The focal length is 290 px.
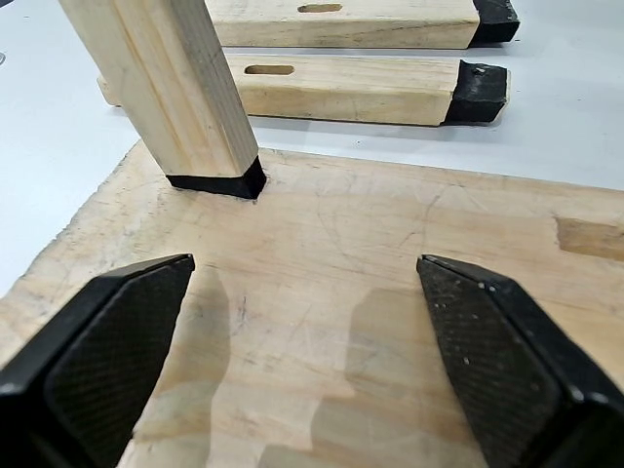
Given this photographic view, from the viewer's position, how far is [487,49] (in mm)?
178

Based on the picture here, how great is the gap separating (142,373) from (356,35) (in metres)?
0.209

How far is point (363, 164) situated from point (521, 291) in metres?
0.083

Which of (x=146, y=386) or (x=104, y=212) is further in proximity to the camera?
(x=104, y=212)

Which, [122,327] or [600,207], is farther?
[600,207]

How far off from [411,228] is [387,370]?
52 millimetres

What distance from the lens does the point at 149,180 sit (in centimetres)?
12.9

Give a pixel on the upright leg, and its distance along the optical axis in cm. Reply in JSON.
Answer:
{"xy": [166, 87], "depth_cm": 9.2}

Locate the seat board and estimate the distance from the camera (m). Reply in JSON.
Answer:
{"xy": [370, 284], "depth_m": 0.101}

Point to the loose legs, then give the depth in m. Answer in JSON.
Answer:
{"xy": [351, 85], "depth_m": 0.145}

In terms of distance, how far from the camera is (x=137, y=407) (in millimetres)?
72

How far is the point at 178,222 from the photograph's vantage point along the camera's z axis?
0.118 meters

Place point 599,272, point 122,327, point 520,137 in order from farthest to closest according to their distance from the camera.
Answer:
point 520,137 → point 599,272 → point 122,327

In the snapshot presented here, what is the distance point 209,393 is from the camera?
8.8 centimetres

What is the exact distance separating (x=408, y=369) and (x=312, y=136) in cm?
11.9

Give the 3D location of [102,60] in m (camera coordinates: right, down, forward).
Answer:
(-0.065, -0.059, 0.092)

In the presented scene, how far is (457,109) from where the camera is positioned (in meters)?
0.142

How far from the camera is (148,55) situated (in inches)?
3.40

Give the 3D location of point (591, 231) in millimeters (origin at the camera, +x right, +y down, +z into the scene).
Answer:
(99, -6, 104)

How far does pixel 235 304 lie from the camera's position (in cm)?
10.1
